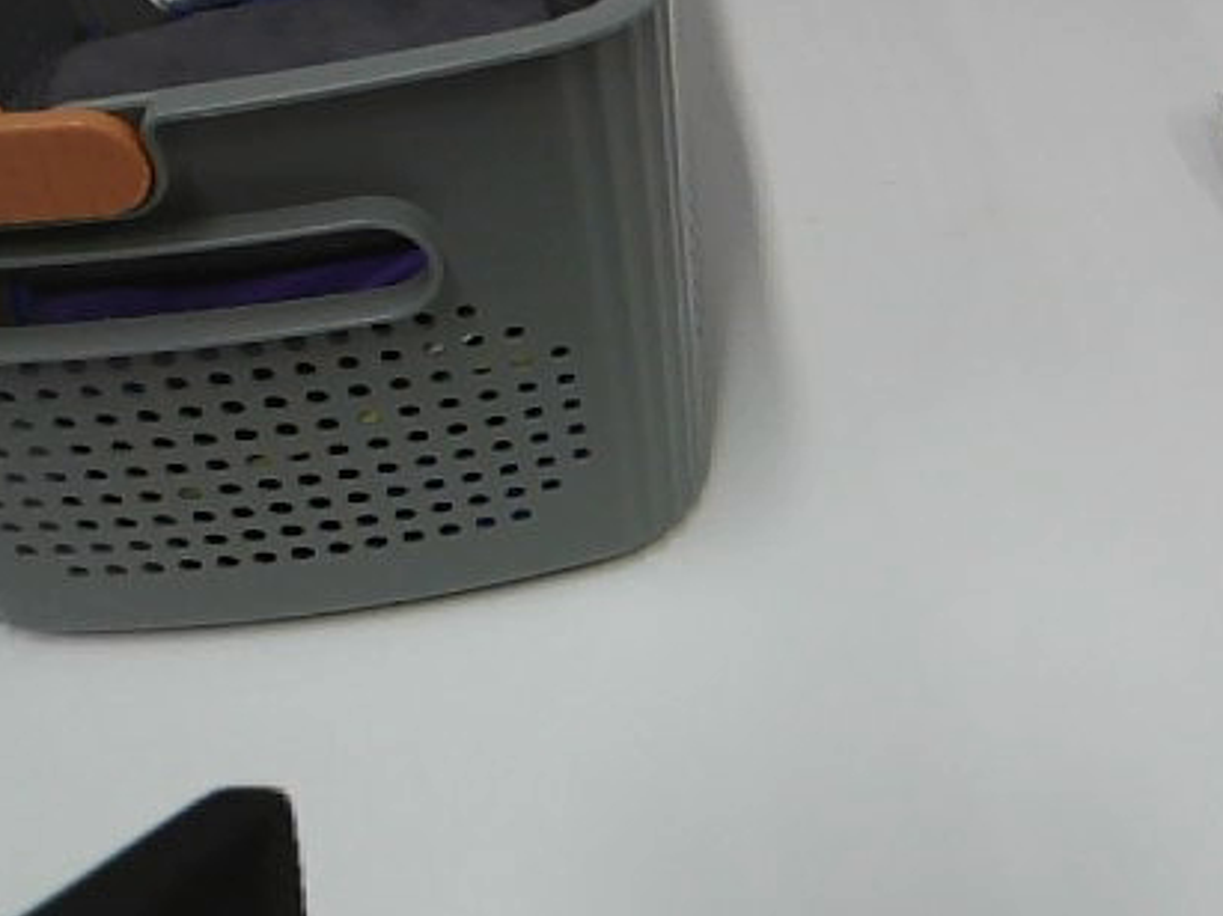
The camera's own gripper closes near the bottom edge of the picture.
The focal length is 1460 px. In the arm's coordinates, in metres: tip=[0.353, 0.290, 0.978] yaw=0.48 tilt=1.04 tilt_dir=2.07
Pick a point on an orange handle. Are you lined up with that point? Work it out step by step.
Orange handle: pixel (7, 165)
Where the gripper would land if lowered straight down: below the image
Offset right in the image: about -0.156 m
Offset up in the image: about 0.178 m
Image right, in the arm's axes = (cos(yaw), sin(yaw)) = (cos(0.48), sin(0.48)) = (0.887, 0.462)
Image up, in the arm's axes = (-sin(yaw), cos(yaw)) = (-0.462, 0.887)
Move = offset right * image right + offset up * image up = -0.156 * (0.887, 0.462) + 0.178 * (-0.462, 0.887) = (-0.221, 0.086) m
Target = tip + move = (0.353, 0.290) + (-0.221, 0.086) = (0.132, 0.376) m
Length of the move = sqrt((-0.221)^2 + 0.086^2) = 0.237 m
Lined up (within 0.02 m)? 0.237 >= 0.02, so no
